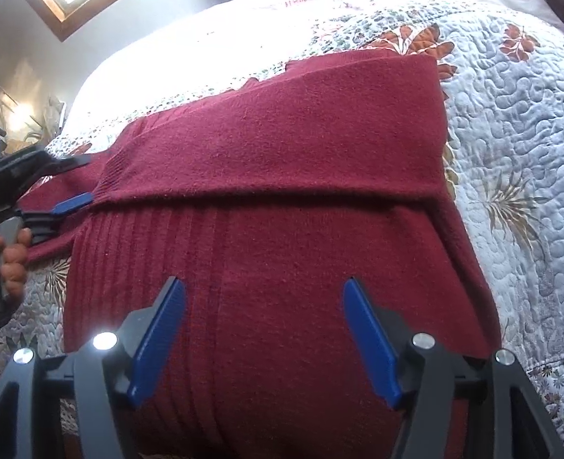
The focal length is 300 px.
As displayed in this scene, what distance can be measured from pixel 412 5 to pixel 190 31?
38.44 inches

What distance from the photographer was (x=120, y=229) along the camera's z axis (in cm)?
29.8

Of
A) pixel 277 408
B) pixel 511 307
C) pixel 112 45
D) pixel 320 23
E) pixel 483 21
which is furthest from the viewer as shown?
pixel 112 45

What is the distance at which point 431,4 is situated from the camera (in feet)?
1.125

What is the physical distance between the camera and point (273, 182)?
10.15 inches

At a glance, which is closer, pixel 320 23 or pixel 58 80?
pixel 320 23

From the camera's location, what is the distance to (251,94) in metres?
0.321

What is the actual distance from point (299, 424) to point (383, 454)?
0.085 m

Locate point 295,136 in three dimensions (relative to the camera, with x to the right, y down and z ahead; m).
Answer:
(0.013, -0.087, 0.276)

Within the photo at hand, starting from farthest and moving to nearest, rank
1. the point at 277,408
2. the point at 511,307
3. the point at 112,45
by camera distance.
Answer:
1. the point at 112,45
2. the point at 511,307
3. the point at 277,408

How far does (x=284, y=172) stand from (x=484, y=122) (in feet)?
0.885

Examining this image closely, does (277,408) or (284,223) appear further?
(284,223)

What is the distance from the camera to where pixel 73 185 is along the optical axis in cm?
39.5

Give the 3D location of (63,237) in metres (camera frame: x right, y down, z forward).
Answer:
(-0.323, 0.018, 0.362)

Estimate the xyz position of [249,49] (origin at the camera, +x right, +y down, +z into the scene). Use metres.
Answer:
(-0.094, -0.543, 0.796)

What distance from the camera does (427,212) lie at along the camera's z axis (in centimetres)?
24.4

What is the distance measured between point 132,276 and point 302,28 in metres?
0.822

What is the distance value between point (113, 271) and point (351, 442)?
0.922 ft

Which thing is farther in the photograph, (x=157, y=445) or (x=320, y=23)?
(x=320, y=23)

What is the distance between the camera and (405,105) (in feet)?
0.884

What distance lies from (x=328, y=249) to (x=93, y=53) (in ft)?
8.125

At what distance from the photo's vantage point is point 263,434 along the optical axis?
0.209 m

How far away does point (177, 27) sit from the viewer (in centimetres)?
105.9
